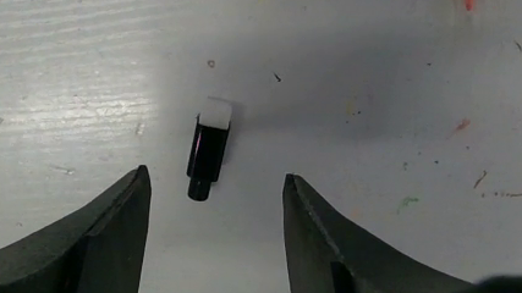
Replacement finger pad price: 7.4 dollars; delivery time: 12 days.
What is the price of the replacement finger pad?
The replacement finger pad costs 7.4 dollars.
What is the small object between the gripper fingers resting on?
A pale, stained flat surface
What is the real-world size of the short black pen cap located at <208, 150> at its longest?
around 4.1 centimeters
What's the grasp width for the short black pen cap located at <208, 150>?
around 1.3 centimeters
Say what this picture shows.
A small black object with a whitish end lies on a pale, marked surface in front of two dark gripper fingers.
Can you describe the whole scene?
The camera looks down on a pale grey surface with scattered dark specks and a few red, orange and green marks. A small black object with a whitish end lies near the middle, and two dark gripper fingers reach in from the bottom. Light reflects off the left side of the surface.
